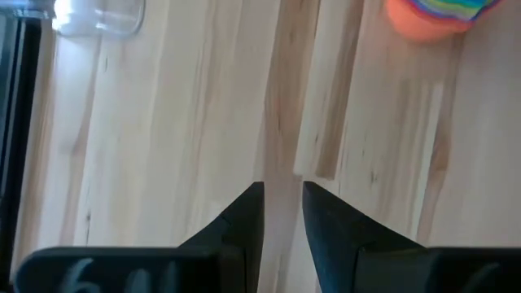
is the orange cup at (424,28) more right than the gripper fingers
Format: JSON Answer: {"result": true}
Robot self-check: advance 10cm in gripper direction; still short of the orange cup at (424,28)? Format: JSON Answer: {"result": true}
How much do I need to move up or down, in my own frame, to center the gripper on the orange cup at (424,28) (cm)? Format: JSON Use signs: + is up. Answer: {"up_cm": 7.6}
